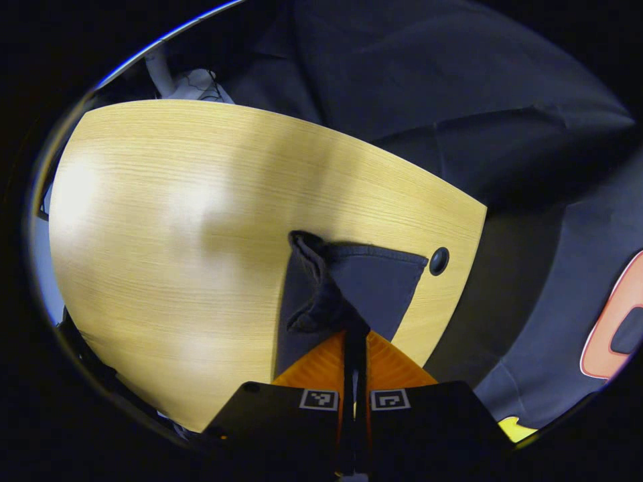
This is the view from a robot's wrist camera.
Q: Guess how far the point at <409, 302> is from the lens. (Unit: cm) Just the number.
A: 29.5
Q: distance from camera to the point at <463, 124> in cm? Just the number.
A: 33.6
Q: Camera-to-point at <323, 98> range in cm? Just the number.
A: 52.2
